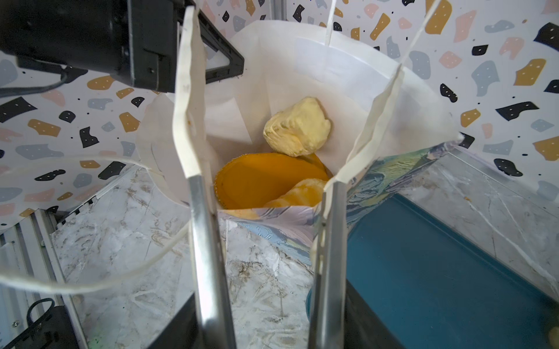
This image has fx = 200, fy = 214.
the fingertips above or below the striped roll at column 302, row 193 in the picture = Below.
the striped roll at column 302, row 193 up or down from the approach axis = Down.
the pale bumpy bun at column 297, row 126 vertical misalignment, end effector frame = Up by 3.1 cm.
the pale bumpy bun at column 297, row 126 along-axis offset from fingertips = 15.7 cm.
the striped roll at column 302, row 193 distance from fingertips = 12.9 cm.
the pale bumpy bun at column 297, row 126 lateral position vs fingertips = Right by 2.8 cm.
